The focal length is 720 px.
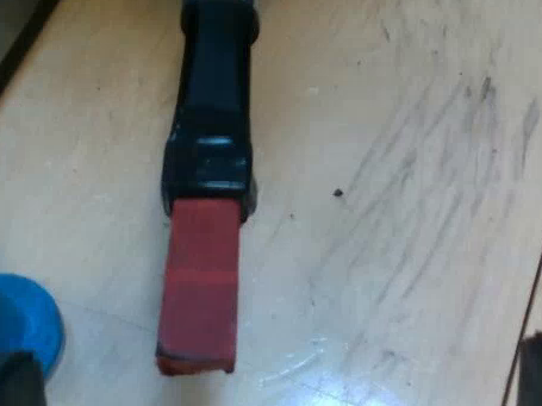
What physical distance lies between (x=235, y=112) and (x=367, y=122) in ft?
0.379

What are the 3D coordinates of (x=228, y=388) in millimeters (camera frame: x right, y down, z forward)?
(-17, 72, 278)

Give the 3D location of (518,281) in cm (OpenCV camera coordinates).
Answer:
(10.2, 3.3, 29.9)

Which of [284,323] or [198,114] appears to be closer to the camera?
[198,114]

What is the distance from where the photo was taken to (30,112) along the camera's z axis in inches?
13.01

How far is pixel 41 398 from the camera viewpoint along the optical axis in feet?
0.387

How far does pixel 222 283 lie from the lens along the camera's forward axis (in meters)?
0.200

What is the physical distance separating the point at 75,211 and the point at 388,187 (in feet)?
0.447

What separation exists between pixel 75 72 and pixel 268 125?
0.309 feet

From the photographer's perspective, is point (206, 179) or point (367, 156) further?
point (367, 156)

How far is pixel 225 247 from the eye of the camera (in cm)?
20.7

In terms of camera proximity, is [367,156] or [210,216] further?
[367,156]

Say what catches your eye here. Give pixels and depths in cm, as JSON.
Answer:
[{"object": "holder", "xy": [211, 148], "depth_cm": 22.2}]

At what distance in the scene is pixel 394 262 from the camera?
30.2 cm

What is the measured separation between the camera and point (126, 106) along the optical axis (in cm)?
33.3

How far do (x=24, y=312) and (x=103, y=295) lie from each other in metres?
0.032

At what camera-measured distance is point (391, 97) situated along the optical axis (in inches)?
13.32

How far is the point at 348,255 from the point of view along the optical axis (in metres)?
0.304
